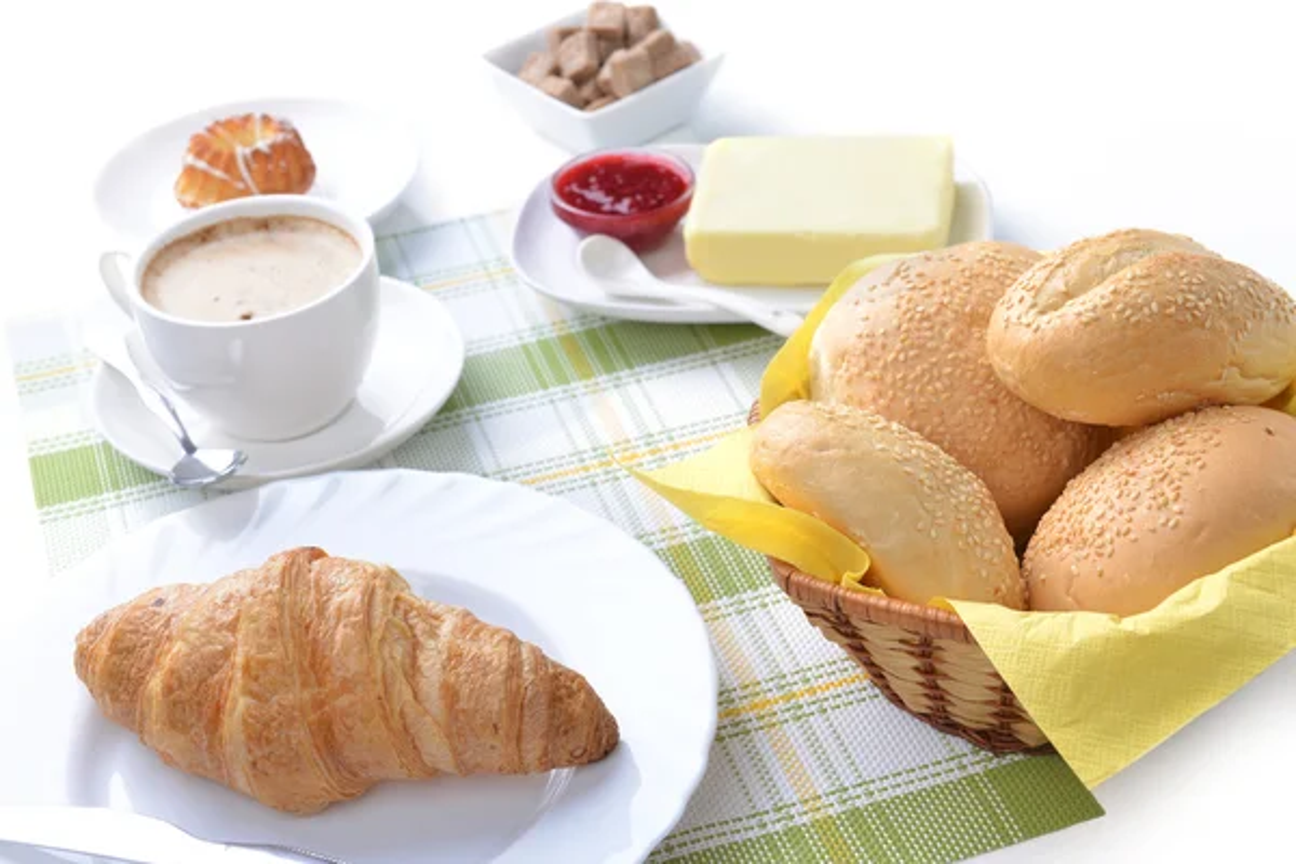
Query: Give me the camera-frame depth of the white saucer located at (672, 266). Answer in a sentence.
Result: The camera is separated from the white saucer located at (672, 266) by 90.6 cm.
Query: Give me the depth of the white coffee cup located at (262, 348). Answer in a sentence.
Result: The camera is separated from the white coffee cup located at (262, 348) by 77.4 cm.
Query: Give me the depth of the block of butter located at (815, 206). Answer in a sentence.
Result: The camera is separated from the block of butter located at (815, 206) by 87.6 cm.
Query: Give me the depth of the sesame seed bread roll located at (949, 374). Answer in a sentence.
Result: The camera is separated from the sesame seed bread roll located at (949, 374) by 67.7 cm.
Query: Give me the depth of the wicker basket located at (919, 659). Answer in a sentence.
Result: The camera is separated from the wicker basket located at (919, 659) by 62.2 cm.
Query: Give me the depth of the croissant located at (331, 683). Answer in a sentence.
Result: The camera is separated from the croissant located at (331, 683) by 63.7 cm.
